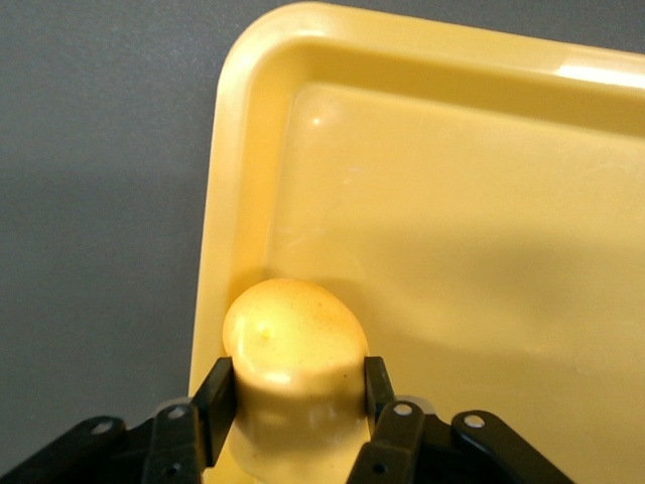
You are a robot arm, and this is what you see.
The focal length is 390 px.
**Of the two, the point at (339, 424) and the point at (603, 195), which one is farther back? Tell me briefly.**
My answer is the point at (603, 195).

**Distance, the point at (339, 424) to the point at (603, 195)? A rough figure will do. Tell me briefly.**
Somewhere around 153 millimeters.

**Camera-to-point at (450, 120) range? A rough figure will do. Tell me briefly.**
It's 175 millimeters away.

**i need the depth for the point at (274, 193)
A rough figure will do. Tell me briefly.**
Roughly 186 millimeters from the viewpoint.

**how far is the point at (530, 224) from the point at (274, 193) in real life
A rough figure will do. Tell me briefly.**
Estimated: 120 millimeters.

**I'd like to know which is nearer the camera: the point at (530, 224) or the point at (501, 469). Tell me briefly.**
I'd say the point at (501, 469).

